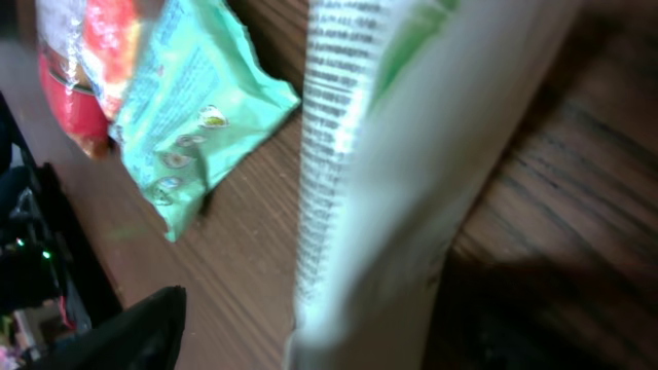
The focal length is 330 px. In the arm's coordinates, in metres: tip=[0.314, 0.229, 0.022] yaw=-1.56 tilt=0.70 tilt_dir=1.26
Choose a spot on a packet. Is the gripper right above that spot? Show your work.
Packet: pixel (207, 106)
Going straight down, the gripper lands at: (379, 267)
Offset right in the image ≈ -0.064 m
Offset up in the image ≈ 0.055 m
Image right, in the arm's axes = (cos(yaw), sin(yaw)) = (cos(-1.56), sin(-1.56)) = (0.011, -1.000)
Image up, in the arm's axes = (-sin(yaw), cos(yaw)) = (1.000, 0.011)
Move = offset right * image right + offset up * image up = -0.064 * (0.011, -1.000) + 0.055 * (1.000, 0.011) = (0.054, 0.065) m
Target = tip + move = (0.314, 0.229) + (0.054, 0.065) = (0.368, 0.294) m
Distance to move = sqrt(0.054^2 + 0.065^2) = 0.085 m
Lined up (within 0.02 m)? 0.085 >= 0.02, so no
